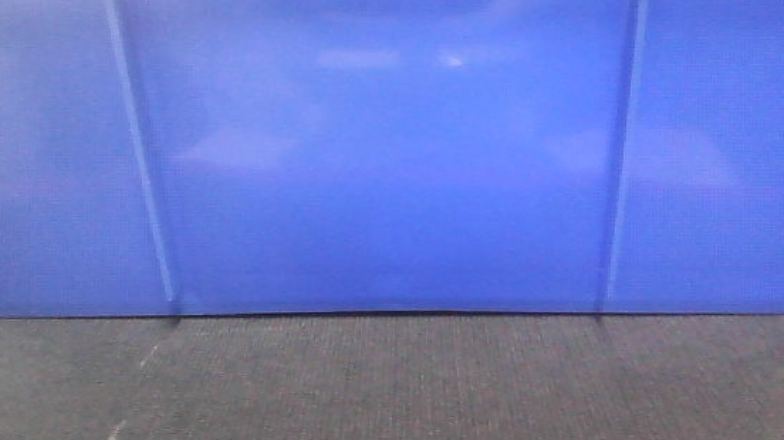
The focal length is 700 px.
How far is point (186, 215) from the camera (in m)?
0.30
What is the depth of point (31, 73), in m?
0.28
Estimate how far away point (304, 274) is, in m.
0.31
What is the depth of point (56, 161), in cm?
29.4
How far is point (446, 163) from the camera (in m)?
0.28
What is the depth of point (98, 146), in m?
0.29
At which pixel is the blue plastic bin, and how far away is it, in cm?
(531, 102), 27.4 cm
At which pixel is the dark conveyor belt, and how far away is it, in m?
(306, 423), 0.261 m
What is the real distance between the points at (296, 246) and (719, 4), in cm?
19.5
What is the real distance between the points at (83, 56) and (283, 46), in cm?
8.1
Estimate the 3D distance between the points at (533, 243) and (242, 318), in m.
0.14
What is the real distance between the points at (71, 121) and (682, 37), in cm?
24.6
